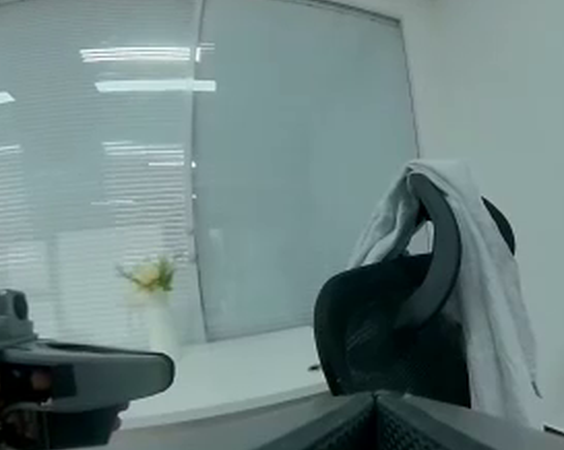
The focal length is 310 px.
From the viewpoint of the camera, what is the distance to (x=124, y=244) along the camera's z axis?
121.5cm

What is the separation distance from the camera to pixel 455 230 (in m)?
0.261

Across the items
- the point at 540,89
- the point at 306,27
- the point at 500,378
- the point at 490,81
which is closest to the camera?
the point at 500,378

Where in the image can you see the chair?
[383,310]

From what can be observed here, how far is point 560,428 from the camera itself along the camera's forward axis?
2.760ft

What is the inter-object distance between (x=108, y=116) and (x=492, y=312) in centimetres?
146.4

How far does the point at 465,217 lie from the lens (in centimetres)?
27.5

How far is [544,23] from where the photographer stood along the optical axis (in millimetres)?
920

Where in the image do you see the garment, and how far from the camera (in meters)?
(484,269), 0.266 meters

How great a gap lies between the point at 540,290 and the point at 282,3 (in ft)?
6.191

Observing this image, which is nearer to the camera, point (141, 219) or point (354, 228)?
point (141, 219)

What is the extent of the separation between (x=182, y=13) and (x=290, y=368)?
155.9cm

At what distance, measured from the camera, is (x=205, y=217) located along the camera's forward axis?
127.7 cm

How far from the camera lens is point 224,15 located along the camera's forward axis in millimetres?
1398

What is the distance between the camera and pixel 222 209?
4.241 ft

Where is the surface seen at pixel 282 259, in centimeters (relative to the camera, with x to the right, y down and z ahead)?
(-0.3, 14.1, 131.2)

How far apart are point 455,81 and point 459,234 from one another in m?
1.727

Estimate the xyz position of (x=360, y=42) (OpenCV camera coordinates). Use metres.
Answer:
(0.376, -1.001, 1.527)

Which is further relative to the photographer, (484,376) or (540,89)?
(540,89)
